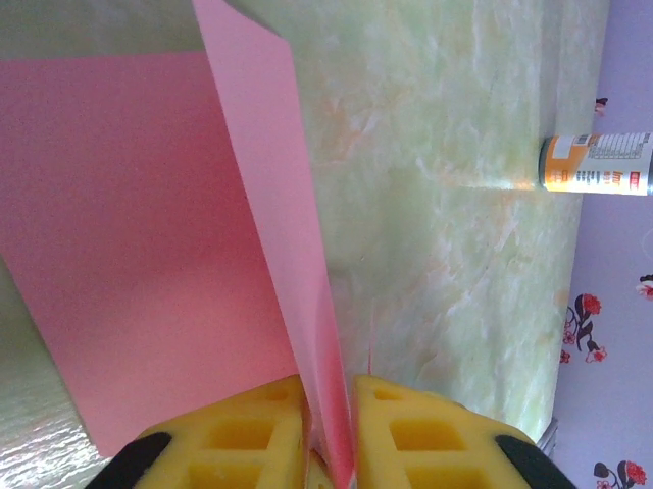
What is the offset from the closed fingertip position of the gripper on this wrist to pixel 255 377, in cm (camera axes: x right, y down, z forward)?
(-2.6, 1.8, 4.8)

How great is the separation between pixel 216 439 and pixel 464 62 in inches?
9.69

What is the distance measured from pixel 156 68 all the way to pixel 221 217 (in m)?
0.045

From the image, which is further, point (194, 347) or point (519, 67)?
point (519, 67)

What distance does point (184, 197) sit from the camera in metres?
0.117

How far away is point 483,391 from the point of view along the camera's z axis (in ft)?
1.131

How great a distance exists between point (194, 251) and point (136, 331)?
28mm

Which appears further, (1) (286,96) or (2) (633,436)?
(2) (633,436)

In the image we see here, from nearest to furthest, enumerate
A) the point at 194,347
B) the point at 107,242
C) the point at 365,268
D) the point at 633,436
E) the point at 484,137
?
the point at 107,242 < the point at 194,347 < the point at 365,268 < the point at 484,137 < the point at 633,436

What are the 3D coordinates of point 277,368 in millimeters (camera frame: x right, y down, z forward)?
(-18, 46, 149)

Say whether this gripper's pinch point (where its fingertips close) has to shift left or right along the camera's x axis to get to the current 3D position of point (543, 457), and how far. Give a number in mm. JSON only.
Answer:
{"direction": "right", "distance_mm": 31}

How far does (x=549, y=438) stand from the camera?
23.70 inches

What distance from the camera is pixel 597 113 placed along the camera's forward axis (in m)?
0.580

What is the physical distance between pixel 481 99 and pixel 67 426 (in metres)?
0.275

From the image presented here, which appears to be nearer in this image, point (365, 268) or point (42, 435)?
point (42, 435)

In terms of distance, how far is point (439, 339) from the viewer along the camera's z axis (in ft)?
0.867

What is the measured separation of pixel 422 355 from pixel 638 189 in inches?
9.77

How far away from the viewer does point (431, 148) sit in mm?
224

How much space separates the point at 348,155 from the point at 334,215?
27 millimetres

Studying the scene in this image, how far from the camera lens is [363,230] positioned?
188 millimetres

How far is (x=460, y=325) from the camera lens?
28.9 cm

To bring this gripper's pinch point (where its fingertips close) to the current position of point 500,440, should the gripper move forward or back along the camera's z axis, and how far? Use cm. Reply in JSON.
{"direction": "back", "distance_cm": 3.3}

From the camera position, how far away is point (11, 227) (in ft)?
0.291

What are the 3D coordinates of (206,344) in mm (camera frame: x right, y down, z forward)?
(-38, 32, 127)

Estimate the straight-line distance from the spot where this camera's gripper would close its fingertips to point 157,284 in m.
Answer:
0.055

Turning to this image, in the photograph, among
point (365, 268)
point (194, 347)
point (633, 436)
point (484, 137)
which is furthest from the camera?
point (633, 436)

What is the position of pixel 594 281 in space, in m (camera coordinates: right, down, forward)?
(0.395, 0.055, 0.586)
